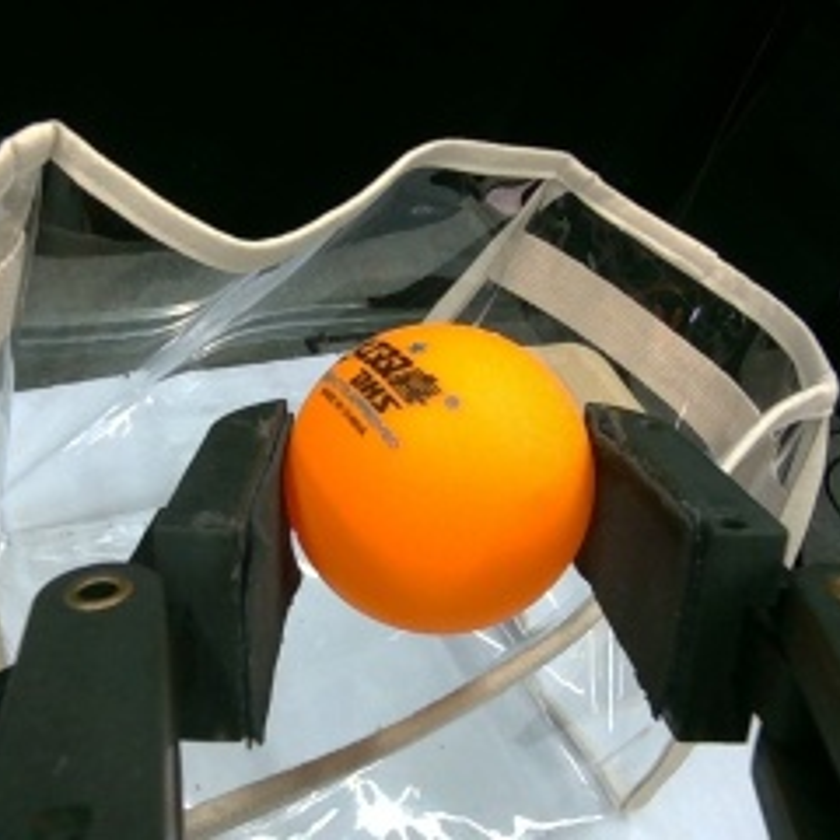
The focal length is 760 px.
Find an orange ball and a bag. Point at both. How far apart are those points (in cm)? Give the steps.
Orange ball: at (439, 477), depth ~ 6.9 cm
Bag: at (113, 323), depth ~ 26.1 cm
Offset across the image ~ 10.2 cm
Depth offset = 26.1 - 6.9 = 19.2 cm
Total distance = sqrt(offset across the image**2 + depth offset**2) = sqrt(10.2**2 + 19.2**2) = 21.7 cm
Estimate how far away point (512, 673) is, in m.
0.124
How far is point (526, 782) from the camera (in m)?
0.326
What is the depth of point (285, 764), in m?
0.307
